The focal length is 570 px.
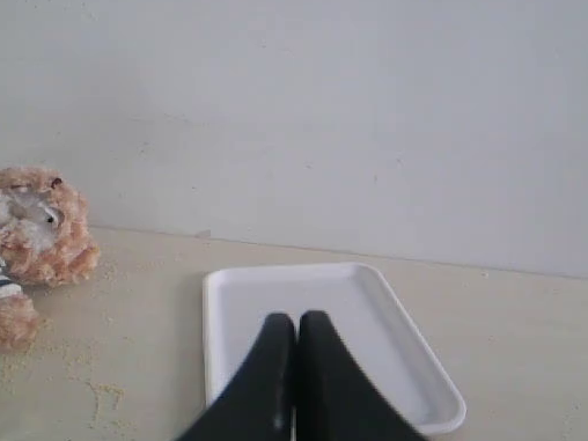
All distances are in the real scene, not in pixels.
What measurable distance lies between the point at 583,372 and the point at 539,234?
0.630ft

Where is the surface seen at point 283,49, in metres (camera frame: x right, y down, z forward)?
(-0.012, -0.185, 0.610)

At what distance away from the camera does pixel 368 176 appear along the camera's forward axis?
0.662 meters

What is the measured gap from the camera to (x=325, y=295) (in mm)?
612

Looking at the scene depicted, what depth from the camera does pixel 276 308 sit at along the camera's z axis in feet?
1.913

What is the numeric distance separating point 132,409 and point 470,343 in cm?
30.7

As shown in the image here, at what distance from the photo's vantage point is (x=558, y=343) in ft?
1.812

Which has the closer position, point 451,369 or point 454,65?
point 451,369

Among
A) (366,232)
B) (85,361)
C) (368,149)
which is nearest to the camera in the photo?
(85,361)

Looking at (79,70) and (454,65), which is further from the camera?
(79,70)

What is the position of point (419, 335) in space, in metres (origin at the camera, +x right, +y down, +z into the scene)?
(0.117, 0.106, 0.534)

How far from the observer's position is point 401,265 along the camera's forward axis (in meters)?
0.687

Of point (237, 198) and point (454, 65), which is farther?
point (237, 198)

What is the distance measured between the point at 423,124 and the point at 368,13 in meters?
0.133

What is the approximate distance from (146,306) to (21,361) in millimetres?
123

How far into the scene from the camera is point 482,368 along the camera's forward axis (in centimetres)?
50.9

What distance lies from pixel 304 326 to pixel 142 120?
609mm

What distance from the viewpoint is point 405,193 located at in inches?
26.14

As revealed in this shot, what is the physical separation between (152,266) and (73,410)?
23.3 centimetres

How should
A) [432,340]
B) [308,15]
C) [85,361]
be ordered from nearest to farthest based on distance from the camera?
[85,361]
[432,340]
[308,15]

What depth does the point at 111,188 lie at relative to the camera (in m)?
0.721

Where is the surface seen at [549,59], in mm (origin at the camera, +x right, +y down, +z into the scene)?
(258, -163, 574)

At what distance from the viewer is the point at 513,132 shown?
2.012 feet
